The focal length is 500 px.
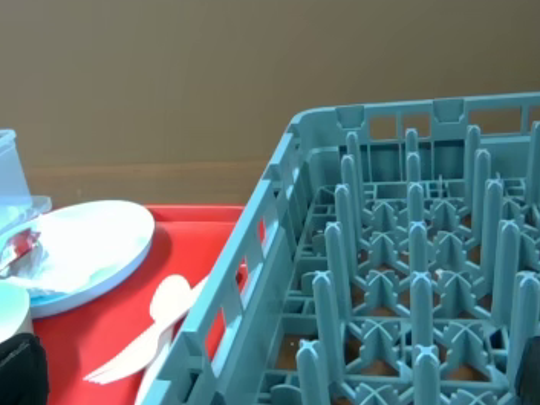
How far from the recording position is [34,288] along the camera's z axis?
446mm

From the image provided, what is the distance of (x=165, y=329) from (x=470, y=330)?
0.689 ft

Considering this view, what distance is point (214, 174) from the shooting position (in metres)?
0.652

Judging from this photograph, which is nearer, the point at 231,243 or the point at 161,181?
the point at 231,243

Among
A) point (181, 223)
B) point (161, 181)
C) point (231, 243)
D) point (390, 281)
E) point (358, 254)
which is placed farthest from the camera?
point (161, 181)

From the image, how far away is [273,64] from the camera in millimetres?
603

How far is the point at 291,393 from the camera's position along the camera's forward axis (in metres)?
0.296

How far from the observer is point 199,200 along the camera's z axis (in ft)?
1.933

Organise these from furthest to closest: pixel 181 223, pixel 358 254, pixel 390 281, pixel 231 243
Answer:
pixel 181 223, pixel 358 254, pixel 390 281, pixel 231 243

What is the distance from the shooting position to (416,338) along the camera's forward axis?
1.074ft

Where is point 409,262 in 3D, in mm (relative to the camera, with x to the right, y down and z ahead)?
(106, 45, 379)

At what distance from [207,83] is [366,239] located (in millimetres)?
315

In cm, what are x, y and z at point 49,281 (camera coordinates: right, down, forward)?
(-20.4, 7.3, 46.7)

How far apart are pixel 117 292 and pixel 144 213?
0.106 metres

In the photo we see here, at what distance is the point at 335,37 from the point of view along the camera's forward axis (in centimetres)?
56.8

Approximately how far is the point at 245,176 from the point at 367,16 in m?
0.242

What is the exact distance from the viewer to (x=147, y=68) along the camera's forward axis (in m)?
0.648

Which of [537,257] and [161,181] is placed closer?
[537,257]

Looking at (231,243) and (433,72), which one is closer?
(231,243)

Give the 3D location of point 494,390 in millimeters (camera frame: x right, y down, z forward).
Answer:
(129, 107, 285)

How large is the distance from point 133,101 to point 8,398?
2.075ft

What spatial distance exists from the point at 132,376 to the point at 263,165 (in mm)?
355

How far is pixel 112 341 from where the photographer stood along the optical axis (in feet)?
1.280
